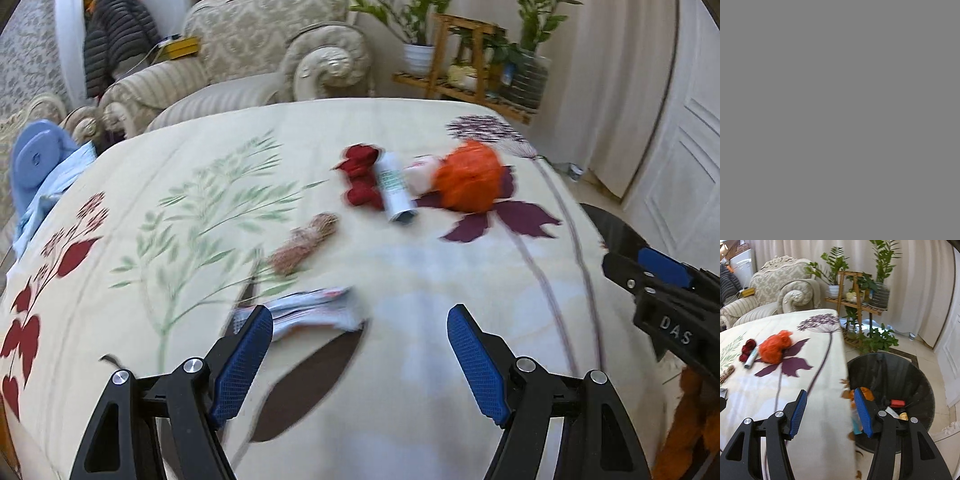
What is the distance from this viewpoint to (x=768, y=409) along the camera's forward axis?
0.12 m

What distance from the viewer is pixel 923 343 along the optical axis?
4.577 ft

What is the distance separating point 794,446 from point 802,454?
1.3 cm

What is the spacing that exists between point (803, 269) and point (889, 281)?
1110 millimetres

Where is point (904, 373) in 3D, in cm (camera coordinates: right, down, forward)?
(19.6, 4.0, 30.2)

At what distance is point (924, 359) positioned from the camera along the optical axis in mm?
1146

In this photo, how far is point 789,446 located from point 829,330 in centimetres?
24.3

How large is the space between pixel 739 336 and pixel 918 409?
2.054 ft

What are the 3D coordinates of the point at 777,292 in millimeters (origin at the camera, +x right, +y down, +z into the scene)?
(-827, -949, 1184)

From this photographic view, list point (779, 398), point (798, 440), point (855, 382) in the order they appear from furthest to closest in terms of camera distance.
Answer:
point (855, 382) > point (779, 398) > point (798, 440)

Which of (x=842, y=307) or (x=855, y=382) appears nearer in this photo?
(x=855, y=382)

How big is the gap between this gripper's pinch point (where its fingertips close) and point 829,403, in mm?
19

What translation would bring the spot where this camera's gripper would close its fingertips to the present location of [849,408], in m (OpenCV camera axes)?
(0.024, 0.021, 0.009)

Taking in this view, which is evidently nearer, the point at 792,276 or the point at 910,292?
the point at 910,292

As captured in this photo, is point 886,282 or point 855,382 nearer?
point 855,382

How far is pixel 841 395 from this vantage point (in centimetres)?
14.8

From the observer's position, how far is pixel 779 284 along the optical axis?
1123 millimetres

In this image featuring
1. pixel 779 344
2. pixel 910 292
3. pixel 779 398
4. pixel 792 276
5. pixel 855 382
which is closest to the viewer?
pixel 779 398

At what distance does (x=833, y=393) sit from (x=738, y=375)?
200mm

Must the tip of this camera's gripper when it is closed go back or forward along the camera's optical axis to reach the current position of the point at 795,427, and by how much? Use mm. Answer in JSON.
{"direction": "back", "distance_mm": 58}

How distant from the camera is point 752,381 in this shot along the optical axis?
15.6cm

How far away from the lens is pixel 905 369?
0.985ft

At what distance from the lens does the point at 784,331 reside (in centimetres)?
21.0

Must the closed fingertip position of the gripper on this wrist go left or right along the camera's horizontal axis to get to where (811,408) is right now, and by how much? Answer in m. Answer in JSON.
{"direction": "left", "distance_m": 0.026}

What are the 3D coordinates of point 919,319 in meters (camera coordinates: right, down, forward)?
(1.102, -0.554, 1.213)

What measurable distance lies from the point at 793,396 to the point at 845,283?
3.741ft

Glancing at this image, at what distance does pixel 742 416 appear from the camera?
0.11m
